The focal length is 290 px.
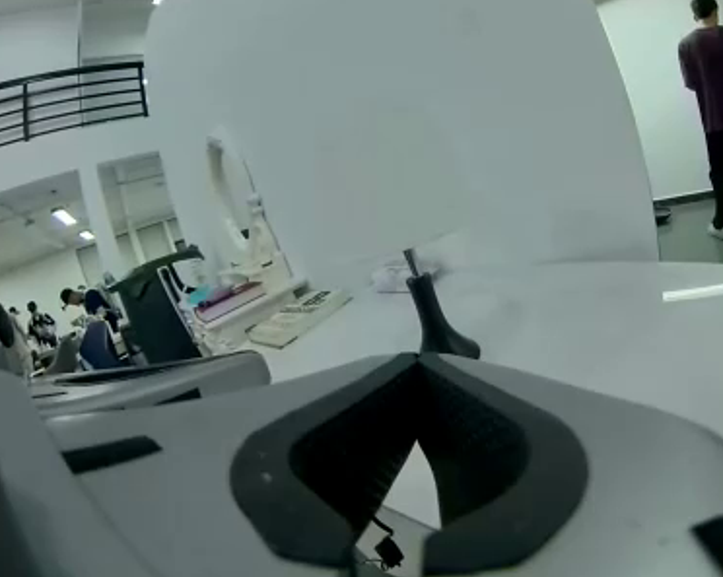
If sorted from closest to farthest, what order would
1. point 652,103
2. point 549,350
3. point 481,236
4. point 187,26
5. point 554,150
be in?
point 549,350
point 554,150
point 481,236
point 187,26
point 652,103

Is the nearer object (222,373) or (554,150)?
(222,373)

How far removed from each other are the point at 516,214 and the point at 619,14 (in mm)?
3038

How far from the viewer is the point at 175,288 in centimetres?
197.1

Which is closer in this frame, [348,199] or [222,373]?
[222,373]

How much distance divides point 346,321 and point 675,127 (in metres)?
3.226

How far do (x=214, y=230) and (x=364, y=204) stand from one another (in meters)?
1.972

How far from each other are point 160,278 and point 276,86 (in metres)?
1.610

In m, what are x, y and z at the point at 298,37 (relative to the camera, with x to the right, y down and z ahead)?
(-0.243, -0.788, 0.737)

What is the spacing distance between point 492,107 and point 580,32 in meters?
0.228

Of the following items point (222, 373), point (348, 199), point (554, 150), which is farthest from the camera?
point (554, 150)

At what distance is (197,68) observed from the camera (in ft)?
4.464

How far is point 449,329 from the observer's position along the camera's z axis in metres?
0.405

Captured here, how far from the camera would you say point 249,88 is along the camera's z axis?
1046mm

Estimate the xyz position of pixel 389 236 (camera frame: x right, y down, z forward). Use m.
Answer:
(0.027, -0.051, 0.288)

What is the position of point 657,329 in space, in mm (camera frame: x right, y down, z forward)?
(354, 75, 261)

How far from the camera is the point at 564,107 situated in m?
0.386

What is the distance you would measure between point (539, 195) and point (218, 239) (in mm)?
1993

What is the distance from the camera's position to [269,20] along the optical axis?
2.605 ft

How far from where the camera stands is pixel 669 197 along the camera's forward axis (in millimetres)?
1785

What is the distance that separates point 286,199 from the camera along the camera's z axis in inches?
46.13

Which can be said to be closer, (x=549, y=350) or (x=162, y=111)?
(x=549, y=350)

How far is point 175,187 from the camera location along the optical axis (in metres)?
2.507
